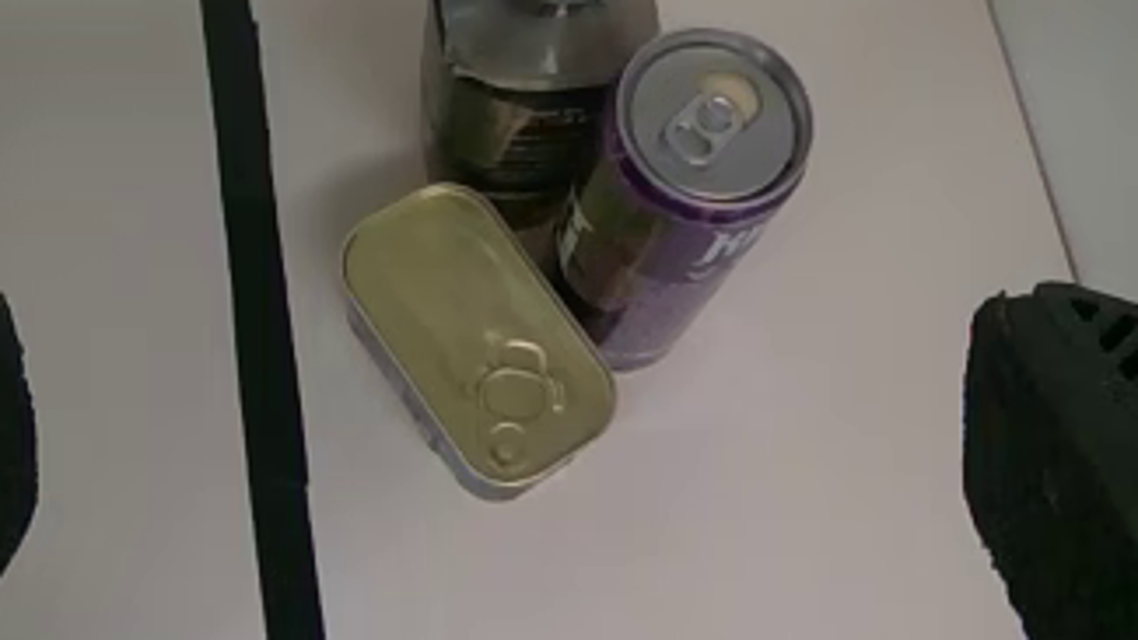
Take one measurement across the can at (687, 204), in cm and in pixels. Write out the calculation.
Real size ≈ 5.2 cm
Opposite edges: (603, 139), (746, 250)
Size in the image = sqrt((746 - 603)^2 + (250 - 139)^2) = 181 px
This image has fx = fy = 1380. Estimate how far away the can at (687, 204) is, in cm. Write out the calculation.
Distance = focal length * real size / size in the image = 1380 * 5.2 / 181 = 39.6 cm
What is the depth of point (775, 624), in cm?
47.2
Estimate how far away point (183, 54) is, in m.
0.51
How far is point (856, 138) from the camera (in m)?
0.55
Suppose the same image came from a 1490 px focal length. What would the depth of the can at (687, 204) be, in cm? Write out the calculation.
Distance = focal length * real size / size in the image = 1490 * 5.2 / 181 = 42.8 cm
